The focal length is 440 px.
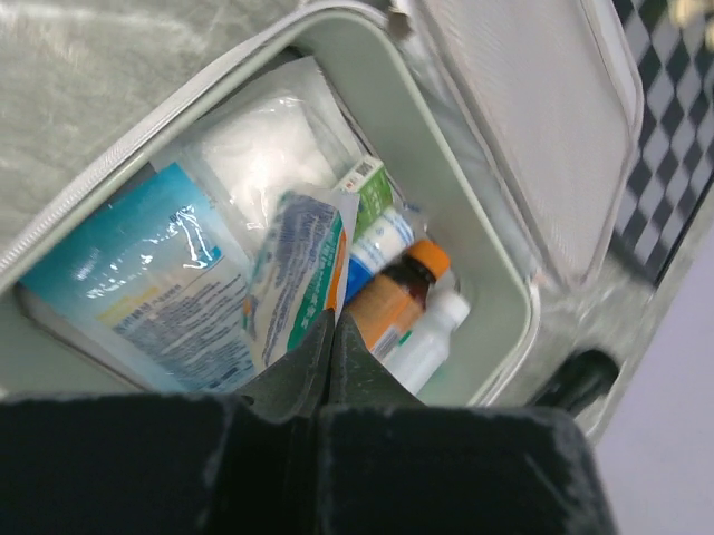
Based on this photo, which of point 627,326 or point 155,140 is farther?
point 627,326

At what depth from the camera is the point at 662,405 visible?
0.572m

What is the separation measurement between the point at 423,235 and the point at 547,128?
101 millimetres

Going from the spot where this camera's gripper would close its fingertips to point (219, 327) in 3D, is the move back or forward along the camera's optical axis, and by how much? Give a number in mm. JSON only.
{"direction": "forward", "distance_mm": 97}

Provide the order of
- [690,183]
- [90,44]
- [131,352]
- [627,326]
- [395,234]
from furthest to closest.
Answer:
[627,326] > [690,183] > [395,234] > [131,352] > [90,44]

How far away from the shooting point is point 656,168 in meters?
0.444

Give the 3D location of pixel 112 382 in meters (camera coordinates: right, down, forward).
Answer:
(-0.135, 0.062, 0.240)

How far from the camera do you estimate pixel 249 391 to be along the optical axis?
8.1cm

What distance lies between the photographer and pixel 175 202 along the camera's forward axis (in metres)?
0.221

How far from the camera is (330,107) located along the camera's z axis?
0.843 ft

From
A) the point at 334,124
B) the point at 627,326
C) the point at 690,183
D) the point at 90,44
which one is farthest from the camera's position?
the point at 627,326

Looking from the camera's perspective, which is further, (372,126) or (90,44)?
(372,126)

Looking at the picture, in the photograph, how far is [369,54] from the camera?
0.686 feet

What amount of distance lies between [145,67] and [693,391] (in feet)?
2.251

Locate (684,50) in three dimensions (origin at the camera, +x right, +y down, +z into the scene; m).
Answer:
(0.316, -0.211, 0.415)

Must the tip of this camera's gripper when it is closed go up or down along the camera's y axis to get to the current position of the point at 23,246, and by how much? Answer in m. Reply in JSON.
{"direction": "up", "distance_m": 0.026}

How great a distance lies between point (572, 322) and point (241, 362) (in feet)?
1.224

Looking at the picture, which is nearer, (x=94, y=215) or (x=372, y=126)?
(x=94, y=215)

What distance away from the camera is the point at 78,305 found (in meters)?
0.216

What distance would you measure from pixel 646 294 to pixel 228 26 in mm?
558

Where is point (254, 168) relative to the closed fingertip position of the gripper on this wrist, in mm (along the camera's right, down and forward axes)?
(-48, -72, 86)

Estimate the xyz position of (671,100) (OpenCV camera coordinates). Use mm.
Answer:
(311, -167, 426)

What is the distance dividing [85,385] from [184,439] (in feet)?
0.817

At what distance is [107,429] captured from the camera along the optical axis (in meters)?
0.033

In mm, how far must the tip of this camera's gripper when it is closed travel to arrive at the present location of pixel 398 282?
140

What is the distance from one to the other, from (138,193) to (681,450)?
663 millimetres

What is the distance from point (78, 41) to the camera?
20.6 cm
